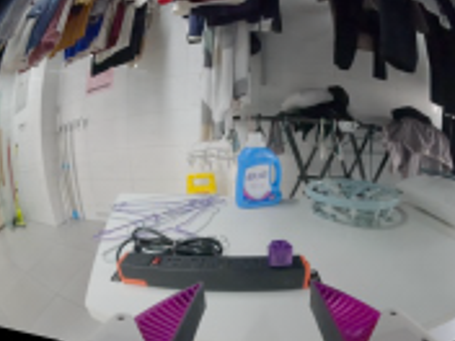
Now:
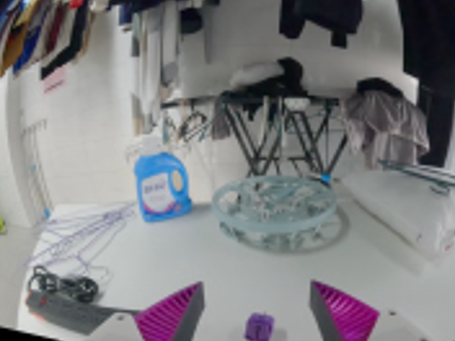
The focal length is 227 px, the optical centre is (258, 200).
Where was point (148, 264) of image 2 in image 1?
[263, 234]
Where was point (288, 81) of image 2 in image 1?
[337, 107]
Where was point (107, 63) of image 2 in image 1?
[161, 73]
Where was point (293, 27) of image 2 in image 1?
[345, 58]
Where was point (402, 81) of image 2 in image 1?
[429, 109]
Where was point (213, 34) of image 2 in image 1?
[268, 59]
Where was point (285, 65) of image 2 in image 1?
[334, 93]
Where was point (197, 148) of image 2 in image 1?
hidden
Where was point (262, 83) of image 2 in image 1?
[314, 108]
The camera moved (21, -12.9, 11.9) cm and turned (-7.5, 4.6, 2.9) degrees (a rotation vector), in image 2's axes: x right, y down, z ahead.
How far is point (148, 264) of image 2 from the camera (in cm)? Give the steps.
Same point in image 1: (263, 234)
Lens distortion: too large to triangulate
Depth ≈ 43.5 cm
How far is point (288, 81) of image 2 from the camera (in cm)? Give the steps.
Same point in image 1: (337, 107)
Lens distortion: too large to triangulate
Depth ≈ 117.4 cm
